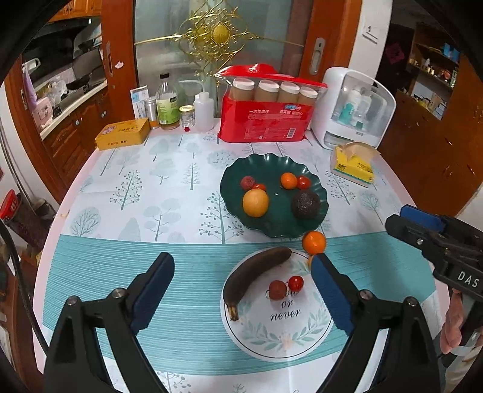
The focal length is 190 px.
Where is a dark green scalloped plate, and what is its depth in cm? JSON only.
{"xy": [277, 223], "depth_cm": 36.3}
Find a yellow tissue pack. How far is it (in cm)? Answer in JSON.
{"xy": [351, 158], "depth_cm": 45.1}
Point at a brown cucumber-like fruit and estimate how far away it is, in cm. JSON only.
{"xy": [238, 281], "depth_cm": 25.9}
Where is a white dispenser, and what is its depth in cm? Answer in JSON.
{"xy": [356, 109], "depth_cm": 50.4}
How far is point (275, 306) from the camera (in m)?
0.265
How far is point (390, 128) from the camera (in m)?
1.513
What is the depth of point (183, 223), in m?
0.349
